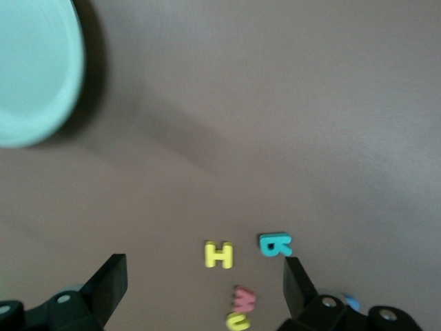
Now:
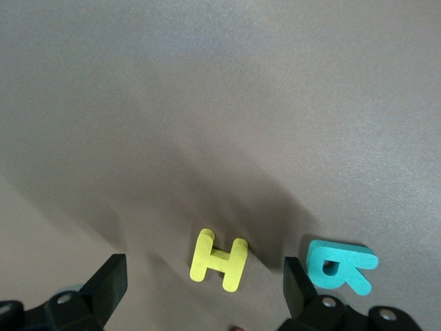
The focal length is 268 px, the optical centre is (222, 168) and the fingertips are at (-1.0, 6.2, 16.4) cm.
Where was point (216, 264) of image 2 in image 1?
[217, 257]
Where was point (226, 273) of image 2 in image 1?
[223, 260]
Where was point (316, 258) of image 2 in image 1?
[264, 243]
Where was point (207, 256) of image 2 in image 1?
[212, 254]
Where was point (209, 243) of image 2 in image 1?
[212, 248]
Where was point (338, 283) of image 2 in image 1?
[276, 252]
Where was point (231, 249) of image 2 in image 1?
[224, 248]
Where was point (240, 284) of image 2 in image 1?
[233, 264]
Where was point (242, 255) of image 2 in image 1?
[229, 250]
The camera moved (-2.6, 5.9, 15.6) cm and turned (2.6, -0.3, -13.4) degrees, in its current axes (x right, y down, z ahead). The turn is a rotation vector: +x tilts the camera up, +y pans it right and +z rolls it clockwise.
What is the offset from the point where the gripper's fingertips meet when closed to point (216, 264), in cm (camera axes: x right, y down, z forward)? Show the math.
Same point in image 1: (217, 257)
Lens distortion: small
Without the rotation = (217, 257) rotated by (-2.6, 0.3, 13.4) degrees = (196, 267)
Parallax in x = 196 − 216 = -20 px
Pixels from centre = 196 − 222 = -26 px
Depth = (focal length × move right − pixels from centre × move ahead) / parallax = (268 × (-2.6) − (-26) × 15.6) / (-20) = (-696.8 − (-405.6)) / (-20) = -291.2 / (-20) = 14.6 cm
Right of the camera = (x − centre x) × depth / focal length = (216 − 222) × 14.6 / 268 = -0.3 cm
Down from the camera = (y − centre y) × depth / focal length = (264 − 168) × 14.6 / 268 = 5.2 cm
Offset = (right, down, depth) − fingertips = (-0.3, 5.2, 14.6) − (-1.0, 6.2, 16.4) = (0.7, -1.0, -1.8) cm
Between the fingers? maybe
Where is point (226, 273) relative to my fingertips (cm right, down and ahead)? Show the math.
Same point in image 1: (223, 260)
Lens distortion: small
Without the rotation = (223, 260) rotated by (-2.6, 0.3, 13.4) degrees = (201, 272)
Parallax in x = 201 − 226 = -25 px
Pixels from centre = 201 − 222 = -21 px
Depth = (focal length × move right − pixels from centre × move ahead) / parallax = (268 × (-2.6) − (-21) × 15.6) / (-25) = (-696.8 − (-327.6)) / (-25) = -369.2 / (-25) = 14.8 cm
Right of the camera = (x − centre x) × depth / focal length = (226 − 222) × 14.8 / 268 = 0.2 cm
Down from the camera = (y − centre y) × depth / focal length = (273 − 168) × 14.8 / 268 = 5.8 cm
Offset = (right, down, depth) − fingertips = (0.2, 5.8, 14.8) − (-1.0, 6.2, 16.4) = (1.2, -0.4, -1.6) cm
Between the fingers? yes
